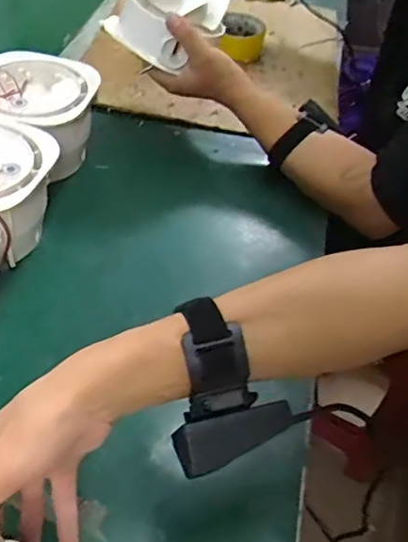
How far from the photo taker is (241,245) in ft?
2.128

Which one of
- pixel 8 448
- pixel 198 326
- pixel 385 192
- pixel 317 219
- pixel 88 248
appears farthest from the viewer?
pixel 385 192

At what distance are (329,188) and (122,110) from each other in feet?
1.012

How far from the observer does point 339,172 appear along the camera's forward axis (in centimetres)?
63.7

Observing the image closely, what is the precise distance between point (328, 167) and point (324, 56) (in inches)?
16.89

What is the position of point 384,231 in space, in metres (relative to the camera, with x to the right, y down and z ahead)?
(0.208, -0.047, 0.661)

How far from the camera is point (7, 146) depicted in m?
0.544

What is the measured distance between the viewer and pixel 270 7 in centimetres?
112.2

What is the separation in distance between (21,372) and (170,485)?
0.160 m

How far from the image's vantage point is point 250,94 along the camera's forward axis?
66.9 cm

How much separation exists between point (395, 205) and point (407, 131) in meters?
0.240

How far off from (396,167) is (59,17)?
1.078 metres

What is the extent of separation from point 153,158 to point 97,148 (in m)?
0.077

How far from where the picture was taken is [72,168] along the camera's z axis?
0.664 meters

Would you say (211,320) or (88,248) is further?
(88,248)

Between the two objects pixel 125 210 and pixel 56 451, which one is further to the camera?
pixel 125 210

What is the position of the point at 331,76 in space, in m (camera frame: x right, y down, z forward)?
(0.198, -0.304, 0.879)

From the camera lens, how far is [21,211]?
0.525 m

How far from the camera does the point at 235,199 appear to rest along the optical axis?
680 millimetres

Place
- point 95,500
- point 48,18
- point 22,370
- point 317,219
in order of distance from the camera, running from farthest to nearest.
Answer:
point 48,18 → point 317,219 → point 22,370 → point 95,500

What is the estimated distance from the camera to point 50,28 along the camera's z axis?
1530mm

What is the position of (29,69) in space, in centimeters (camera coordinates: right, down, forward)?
(-20.7, -24.0, 64.4)

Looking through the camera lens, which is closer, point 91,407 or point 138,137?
point 91,407
